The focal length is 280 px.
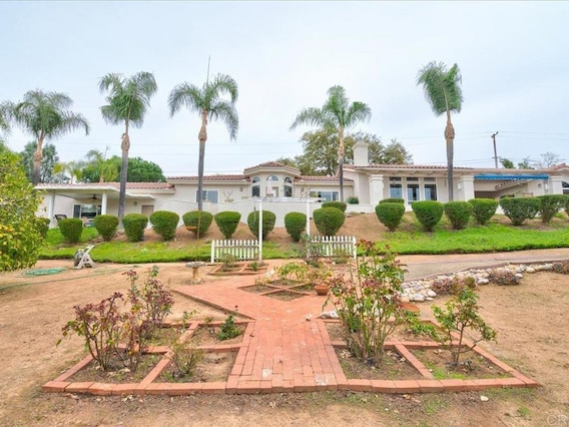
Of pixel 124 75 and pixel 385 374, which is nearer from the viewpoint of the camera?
pixel 385 374

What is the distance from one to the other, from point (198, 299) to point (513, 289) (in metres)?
6.88

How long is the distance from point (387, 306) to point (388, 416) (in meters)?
0.98

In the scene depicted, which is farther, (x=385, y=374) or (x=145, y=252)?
(x=145, y=252)

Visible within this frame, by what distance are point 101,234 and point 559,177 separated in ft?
104

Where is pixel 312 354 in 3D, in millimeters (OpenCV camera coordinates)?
(308, 1595, 3167)

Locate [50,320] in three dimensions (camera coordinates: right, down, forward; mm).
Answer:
(-4282, 1952, 5004)

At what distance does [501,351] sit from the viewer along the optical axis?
3465mm

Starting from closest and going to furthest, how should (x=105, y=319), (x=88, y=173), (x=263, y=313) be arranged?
(x=105, y=319) < (x=263, y=313) < (x=88, y=173)

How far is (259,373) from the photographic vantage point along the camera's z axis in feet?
8.97

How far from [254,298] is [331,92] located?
17.8 m

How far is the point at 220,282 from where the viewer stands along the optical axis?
769 cm

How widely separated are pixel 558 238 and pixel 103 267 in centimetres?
1920

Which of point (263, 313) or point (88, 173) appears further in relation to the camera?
point (88, 173)

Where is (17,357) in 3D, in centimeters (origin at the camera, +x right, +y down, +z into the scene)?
(-346, 186, 354)

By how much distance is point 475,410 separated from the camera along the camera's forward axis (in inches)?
89.7

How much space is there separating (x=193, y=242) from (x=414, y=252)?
10.9 meters

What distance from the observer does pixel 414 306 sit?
5295 mm

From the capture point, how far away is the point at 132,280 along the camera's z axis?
145 inches

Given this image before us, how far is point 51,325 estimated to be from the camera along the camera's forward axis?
473 centimetres

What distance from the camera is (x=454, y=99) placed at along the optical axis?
18860 millimetres

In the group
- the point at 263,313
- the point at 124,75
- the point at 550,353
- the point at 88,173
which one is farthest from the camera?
the point at 88,173

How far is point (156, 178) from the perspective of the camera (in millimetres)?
42747
